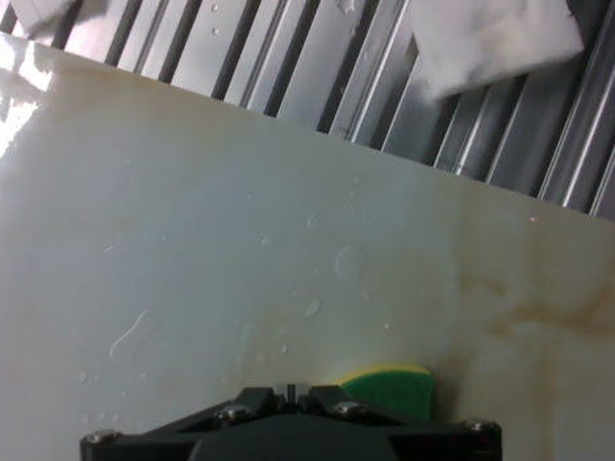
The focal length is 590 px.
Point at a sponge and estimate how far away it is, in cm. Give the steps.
Pixel: (393, 386)
Endpoints: (352, 372), (430, 396)
Apparent span = sqrt((430 - 352)^2 + (396 - 372)^2) = 82 px
Real span ≈ 5.8 cm
Distance from the camera = focal length * real span / apparent span = 590 * 5.8 / 82 = 41.7 cm
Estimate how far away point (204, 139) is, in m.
0.429
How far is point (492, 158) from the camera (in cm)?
43.4
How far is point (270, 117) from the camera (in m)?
0.429
